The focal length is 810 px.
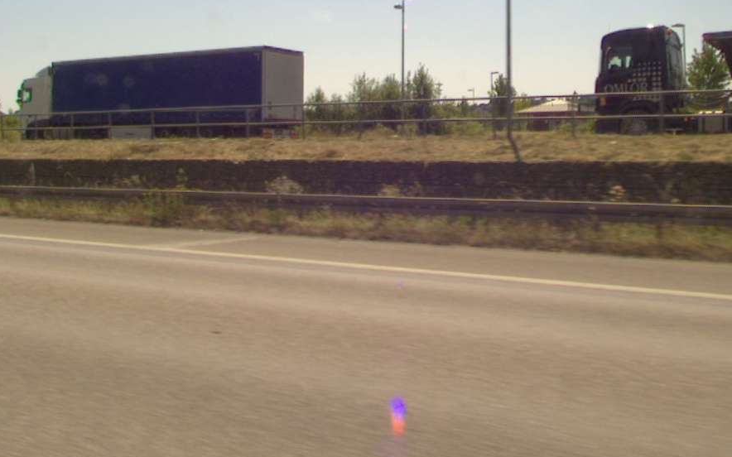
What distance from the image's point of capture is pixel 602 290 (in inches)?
375

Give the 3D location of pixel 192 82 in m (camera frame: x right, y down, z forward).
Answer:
(-7.44, -6.03, 34.79)

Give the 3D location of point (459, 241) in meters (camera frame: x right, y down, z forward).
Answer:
(1.62, 0.21, 14.19)

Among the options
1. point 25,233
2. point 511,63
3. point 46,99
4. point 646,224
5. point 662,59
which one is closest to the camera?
point 646,224

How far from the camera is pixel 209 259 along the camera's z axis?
12.7 m

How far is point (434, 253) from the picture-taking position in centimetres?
1325

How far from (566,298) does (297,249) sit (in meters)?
5.75

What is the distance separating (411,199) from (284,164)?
149 inches

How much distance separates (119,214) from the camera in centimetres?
1957

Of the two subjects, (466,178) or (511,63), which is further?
(511,63)

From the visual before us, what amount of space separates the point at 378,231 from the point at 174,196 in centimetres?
559

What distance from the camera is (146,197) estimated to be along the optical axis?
744 inches

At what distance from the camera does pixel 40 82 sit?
1605 inches

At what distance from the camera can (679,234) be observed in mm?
12777

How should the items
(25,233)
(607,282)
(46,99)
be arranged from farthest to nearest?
(46,99) > (25,233) > (607,282)

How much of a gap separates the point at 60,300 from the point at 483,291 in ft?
15.2

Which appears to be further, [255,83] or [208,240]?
[255,83]

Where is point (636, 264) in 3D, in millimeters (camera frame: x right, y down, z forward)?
(3926, 499, 11746)

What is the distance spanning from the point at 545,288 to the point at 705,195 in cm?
675

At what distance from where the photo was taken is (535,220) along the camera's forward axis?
1364 cm

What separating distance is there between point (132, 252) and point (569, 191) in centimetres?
846

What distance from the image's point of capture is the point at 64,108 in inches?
1559

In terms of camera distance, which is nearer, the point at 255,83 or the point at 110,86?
the point at 255,83
